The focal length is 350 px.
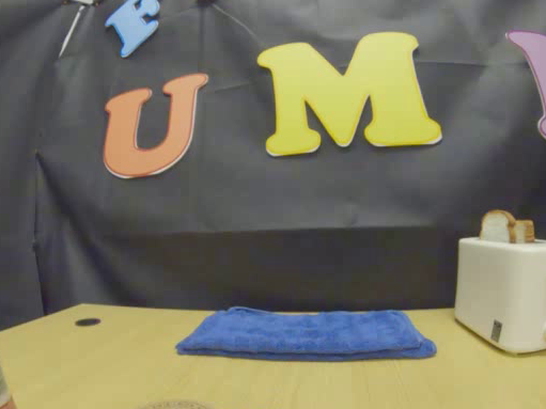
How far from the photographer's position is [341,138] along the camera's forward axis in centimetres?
70.7

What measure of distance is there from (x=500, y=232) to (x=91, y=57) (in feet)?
3.851

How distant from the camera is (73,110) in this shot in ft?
2.978

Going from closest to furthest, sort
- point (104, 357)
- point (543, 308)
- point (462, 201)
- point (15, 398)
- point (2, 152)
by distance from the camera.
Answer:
1. point (15, 398)
2. point (543, 308)
3. point (104, 357)
4. point (462, 201)
5. point (2, 152)

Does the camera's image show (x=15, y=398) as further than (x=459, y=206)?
No

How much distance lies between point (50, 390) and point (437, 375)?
0.486 metres

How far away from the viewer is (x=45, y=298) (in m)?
0.835

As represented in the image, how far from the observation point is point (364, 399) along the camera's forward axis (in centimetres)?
30.8

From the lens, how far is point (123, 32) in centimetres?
91.1

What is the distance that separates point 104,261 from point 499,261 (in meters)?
0.893

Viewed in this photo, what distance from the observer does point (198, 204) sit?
2.632ft

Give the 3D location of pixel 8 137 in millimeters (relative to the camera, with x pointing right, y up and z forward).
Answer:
(-746, 284, 807)

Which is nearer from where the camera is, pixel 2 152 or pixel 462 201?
pixel 462 201

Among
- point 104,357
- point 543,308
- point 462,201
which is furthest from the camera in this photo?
point 462,201

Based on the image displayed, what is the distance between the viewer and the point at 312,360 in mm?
433

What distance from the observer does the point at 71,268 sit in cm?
87.5

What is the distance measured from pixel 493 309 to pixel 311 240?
388 millimetres

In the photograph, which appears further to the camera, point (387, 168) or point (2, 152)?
point (2, 152)

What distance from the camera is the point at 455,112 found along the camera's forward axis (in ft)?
2.017

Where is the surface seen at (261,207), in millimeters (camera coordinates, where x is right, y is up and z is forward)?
(-24, -6, 754)

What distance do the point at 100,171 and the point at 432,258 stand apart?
0.836m

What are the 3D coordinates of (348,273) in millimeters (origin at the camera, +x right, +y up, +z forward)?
(157, -154, 696)

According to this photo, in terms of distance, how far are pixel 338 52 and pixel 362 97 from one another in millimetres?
140
